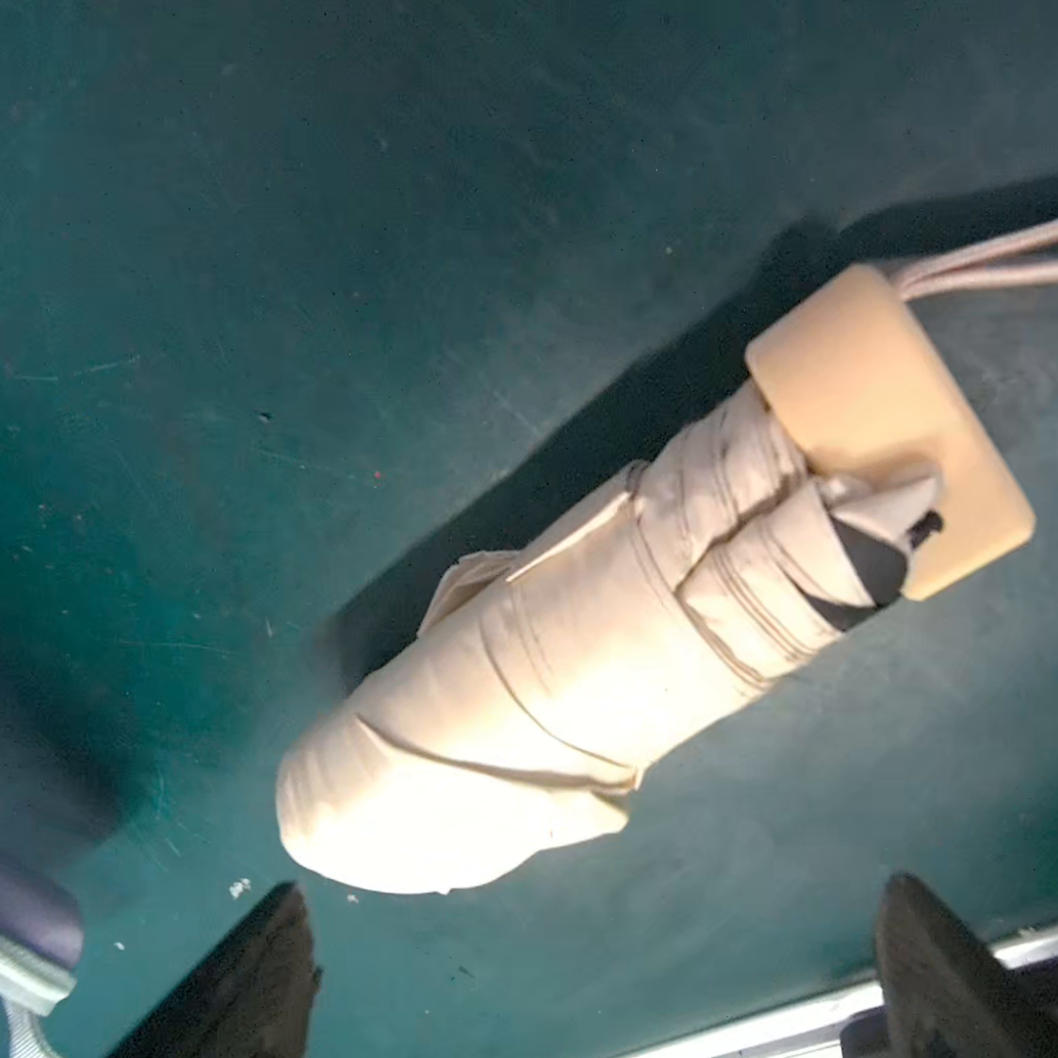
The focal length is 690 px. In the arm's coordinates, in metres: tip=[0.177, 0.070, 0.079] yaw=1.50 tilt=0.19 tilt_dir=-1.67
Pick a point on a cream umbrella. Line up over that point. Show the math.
Cream umbrella: at (584, 686)
Where the gripper would land: (616, 745)
Error right in the image ≈ -0.006 m
Error up in the image ≈ 0.012 m
Image right, in the arm's axes = (cos(yaw), sin(yaw)) = (cos(1.50), sin(1.50)) = (0.071, 0.997)
Image up, in the arm's axes = (-sin(yaw), cos(yaw)) = (-0.997, 0.071)
Move = error right × image right + error up × image up = -0.006 × (0.071, 0.997) + 0.012 × (-0.997, 0.071) = (-0.012, -0.005) m
Target = tip + move = (0.177, 0.070) + (-0.012, -0.005) = (0.165, 0.065) m
Distance to move = √((-0.012)² + (-0.005)²) = 0.013 m
Already lined up (within 0.02 m)? 0.013 < 0.02, so yes
